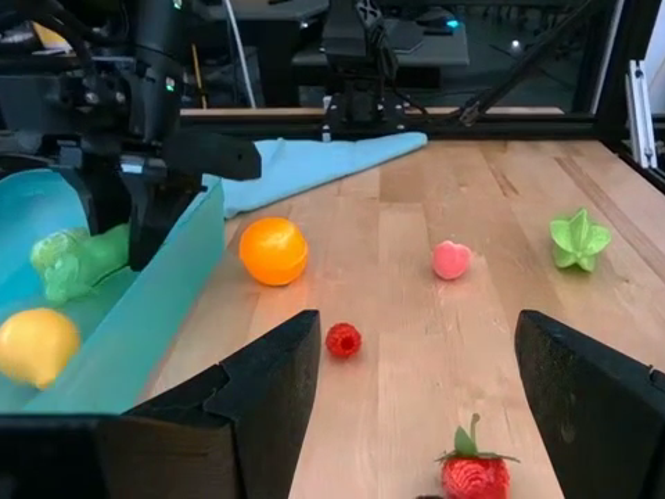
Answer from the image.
> Is the tool tip left of the red toy strawberry at (474, 470)? (Y/N)
Y
> How far to the left or right of where the gripper is pointing is the yellow lemon at (36, 341)?
left 21.1 cm
> 20 cm forward along the gripper axis — would that still leave it short of the red toy strawberry at (474, 470)? (Y/N)
N
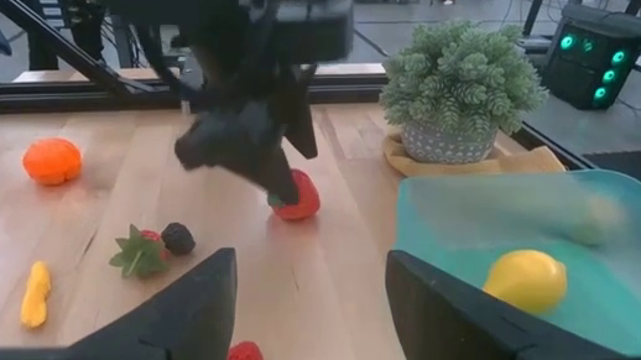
> Is the tool tip left of the lemon at (527, 276)? (Y/N)
Y
> How far to the left or right of where the gripper is pointing is the bushy plant at (464, 88)?
right 15.5 cm
> 14 cm forward along the gripper axis — would that still leave it short of the bushy plant at (464, 88)? (Y/N)
Y
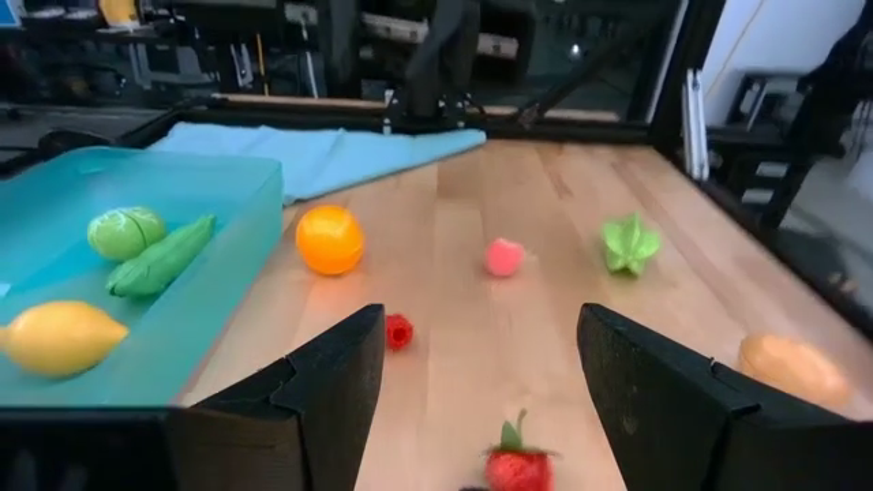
> Is the tool tip left of the red toy strawberry at (520, 464)? (Y/N)
Y
> How far to the left or right of where the gripper is pointing is the yellow lemon at (62, 334)?
left 22.5 cm
> 4.3 cm forward along the gripper axis — would that still leave it short of the red toy strawberry at (520, 464)? (Y/N)
Y
